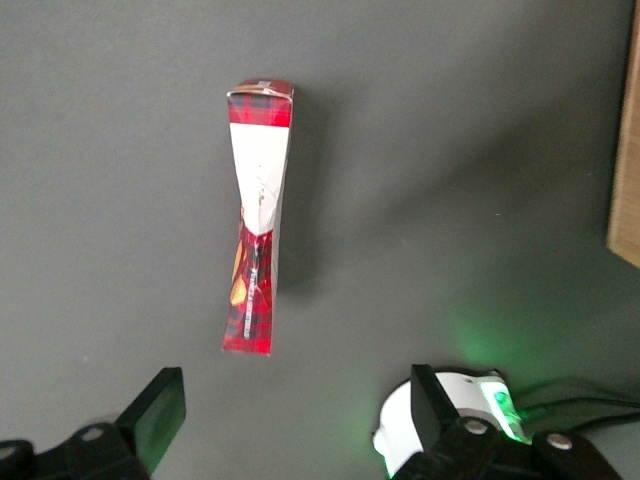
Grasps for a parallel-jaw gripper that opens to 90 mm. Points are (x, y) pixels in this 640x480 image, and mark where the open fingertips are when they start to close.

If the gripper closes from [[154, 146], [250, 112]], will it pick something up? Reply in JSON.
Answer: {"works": false, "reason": "finger_hits_object"}

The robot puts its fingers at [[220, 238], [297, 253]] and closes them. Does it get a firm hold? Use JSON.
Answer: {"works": true}

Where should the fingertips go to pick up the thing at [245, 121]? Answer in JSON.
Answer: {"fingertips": [[227, 229], [289, 236]]}

